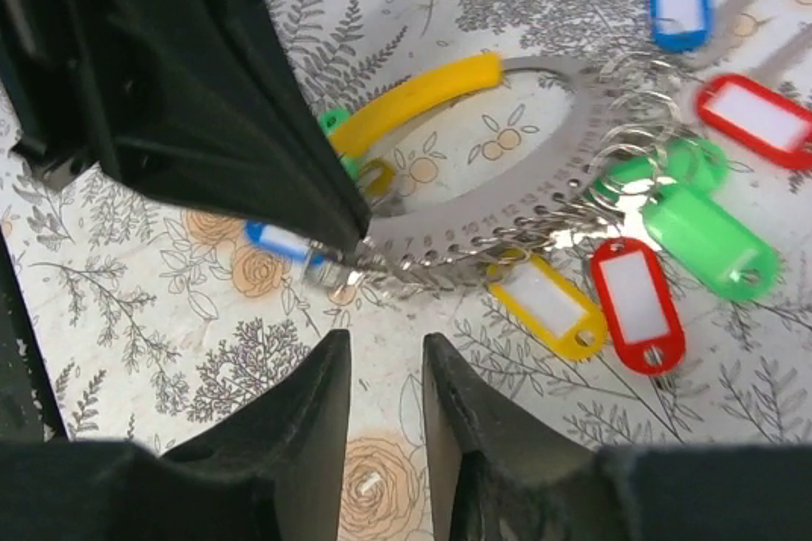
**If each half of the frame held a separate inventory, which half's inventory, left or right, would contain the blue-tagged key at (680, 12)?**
Right

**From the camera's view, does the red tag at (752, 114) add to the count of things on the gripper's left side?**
No

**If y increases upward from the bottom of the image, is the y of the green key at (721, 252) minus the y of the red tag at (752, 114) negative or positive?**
Negative

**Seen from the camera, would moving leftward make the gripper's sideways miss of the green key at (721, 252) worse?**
Yes

